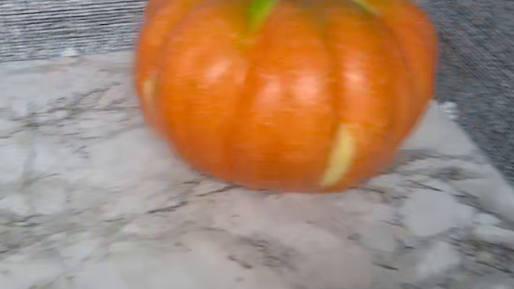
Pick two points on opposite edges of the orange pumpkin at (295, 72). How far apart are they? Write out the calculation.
True size ≈ 20.1 cm
Endpoints: (143, 24), (424, 113)
Apparent size = √((424 - 143)² + (113 - 24)²) = 295 px
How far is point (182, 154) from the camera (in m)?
0.342
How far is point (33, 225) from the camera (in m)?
0.355
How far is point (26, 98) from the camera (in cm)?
46.1
